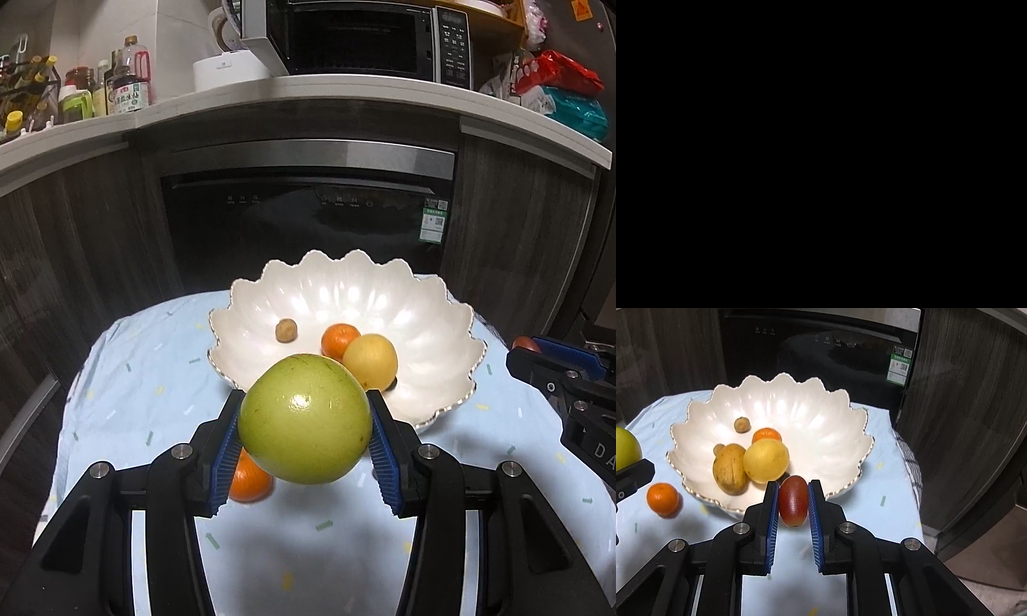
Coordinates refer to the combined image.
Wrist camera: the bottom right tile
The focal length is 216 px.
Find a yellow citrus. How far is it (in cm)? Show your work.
Location: (766, 461)
Edges: (744, 471), (787, 450)
Apparent size = √((787 − 744)² + (471 − 450)²) = 48 px
Real size ≈ 5.9 cm
Distance from the camera = focal length × real size ÷ apparent size = 216 × 5.9 ÷ 48 = 26.6 cm
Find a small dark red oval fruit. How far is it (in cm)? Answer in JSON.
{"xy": [793, 500], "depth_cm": 10.5}
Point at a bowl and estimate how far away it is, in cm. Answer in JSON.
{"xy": [825, 406], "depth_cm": 36.5}
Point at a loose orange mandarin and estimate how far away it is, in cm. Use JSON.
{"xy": [663, 499], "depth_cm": 22.8}
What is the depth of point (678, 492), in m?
0.254
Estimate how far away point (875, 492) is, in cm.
26.7
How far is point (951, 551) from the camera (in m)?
0.454
